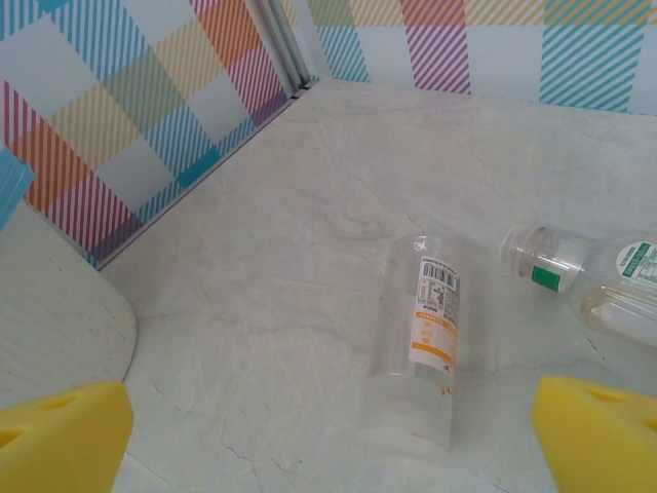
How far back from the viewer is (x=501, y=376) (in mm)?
281

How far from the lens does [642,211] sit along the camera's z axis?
0.32 meters

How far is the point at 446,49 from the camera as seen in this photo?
1.648 ft

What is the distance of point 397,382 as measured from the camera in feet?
0.82

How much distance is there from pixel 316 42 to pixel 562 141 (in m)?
0.42

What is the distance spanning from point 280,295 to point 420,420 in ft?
0.66

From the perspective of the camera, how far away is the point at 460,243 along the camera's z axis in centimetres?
36.5

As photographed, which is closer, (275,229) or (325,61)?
(275,229)

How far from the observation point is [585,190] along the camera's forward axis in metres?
0.36

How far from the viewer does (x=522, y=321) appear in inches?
11.81

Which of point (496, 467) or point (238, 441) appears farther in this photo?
point (238, 441)

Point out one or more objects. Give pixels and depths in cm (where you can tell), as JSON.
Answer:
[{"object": "green neck ring", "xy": [546, 278]}, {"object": "orange label", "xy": [431, 339], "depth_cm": 26.0}]

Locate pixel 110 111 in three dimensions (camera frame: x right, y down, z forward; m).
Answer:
(-0.299, -0.191, 0.561)

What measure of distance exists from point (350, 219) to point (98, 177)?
0.39m

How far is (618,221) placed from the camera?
0.33 m

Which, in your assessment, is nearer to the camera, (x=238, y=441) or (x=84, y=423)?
(x=84, y=423)

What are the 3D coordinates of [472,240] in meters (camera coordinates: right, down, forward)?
(0.134, -0.006, 0.362)

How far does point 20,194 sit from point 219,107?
0.42 metres
